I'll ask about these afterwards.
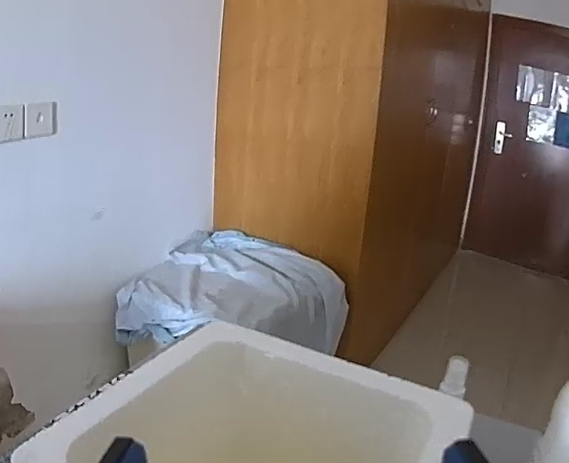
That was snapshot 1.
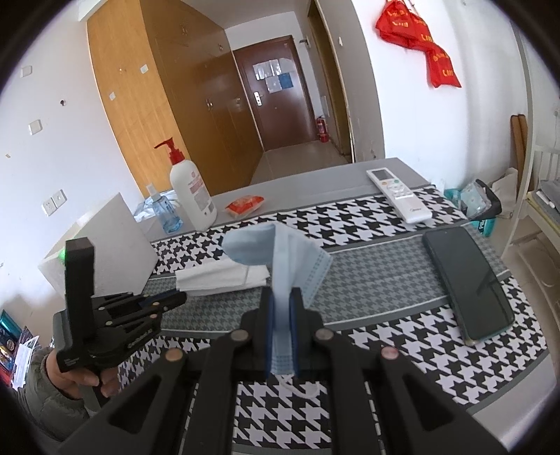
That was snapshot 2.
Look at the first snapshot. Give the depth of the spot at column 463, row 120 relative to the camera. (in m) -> Close to 2.72 meters.
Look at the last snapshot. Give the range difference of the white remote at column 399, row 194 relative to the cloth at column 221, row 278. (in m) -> 0.05 meters behind.
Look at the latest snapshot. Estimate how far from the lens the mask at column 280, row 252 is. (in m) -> The mask at column 280, row 252 sits about 0.12 meters away.
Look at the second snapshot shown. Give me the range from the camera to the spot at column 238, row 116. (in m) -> That's 2.54 meters.
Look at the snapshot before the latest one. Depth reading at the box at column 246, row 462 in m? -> I'd estimate 0.29 meters.
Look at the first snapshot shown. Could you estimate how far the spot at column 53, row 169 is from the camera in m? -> Looks like 1.07 meters.
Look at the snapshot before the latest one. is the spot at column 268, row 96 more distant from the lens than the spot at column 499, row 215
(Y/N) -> N
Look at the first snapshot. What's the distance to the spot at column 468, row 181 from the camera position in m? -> It's roughly 3.43 meters from the lens.
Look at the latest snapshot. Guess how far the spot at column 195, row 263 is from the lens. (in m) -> I'd say 0.34 meters.
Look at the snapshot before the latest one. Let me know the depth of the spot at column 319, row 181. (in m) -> The depth is 1.46 meters.
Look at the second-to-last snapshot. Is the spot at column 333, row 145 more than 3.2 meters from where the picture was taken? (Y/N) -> N
